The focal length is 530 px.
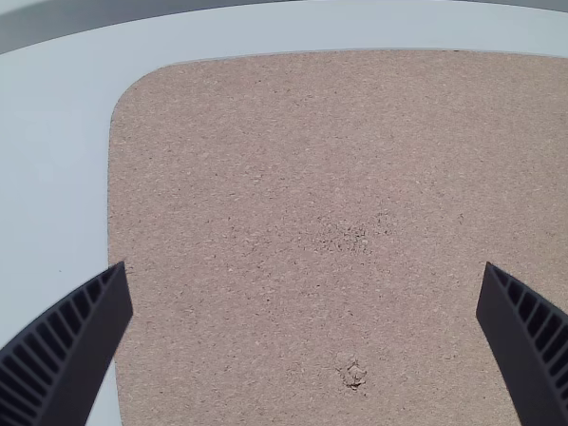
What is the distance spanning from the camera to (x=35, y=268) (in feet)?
0.853

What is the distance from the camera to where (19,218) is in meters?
0.269

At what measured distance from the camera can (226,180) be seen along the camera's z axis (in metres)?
0.276

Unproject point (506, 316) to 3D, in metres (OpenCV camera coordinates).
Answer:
(0.051, 0.024, 0.110)

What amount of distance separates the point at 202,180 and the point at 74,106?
0.101 meters

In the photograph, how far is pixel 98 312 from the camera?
4.30 inches

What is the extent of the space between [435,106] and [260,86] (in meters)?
0.103

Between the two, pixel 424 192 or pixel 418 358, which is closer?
pixel 418 358

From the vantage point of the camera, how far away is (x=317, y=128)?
0.942ft

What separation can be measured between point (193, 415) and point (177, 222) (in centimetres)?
9.9

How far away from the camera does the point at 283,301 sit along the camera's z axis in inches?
10.08

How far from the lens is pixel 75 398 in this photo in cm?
9.3

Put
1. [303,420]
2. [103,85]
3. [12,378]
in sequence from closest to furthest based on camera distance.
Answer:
[12,378] → [303,420] → [103,85]

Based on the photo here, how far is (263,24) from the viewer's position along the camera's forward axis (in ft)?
1.029

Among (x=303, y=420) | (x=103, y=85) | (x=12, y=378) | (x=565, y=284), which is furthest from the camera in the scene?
(x=103, y=85)

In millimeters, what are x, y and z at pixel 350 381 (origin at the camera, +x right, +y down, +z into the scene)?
(32, 82, 244)

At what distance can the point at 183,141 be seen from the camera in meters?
0.283

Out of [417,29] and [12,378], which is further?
[417,29]

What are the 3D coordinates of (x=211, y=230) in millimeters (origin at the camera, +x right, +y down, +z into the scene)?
(-37, 9, 267)

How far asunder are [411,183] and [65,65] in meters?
0.231

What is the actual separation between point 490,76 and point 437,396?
0.199m

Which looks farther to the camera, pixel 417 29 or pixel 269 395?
pixel 417 29

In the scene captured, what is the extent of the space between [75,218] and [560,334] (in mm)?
249
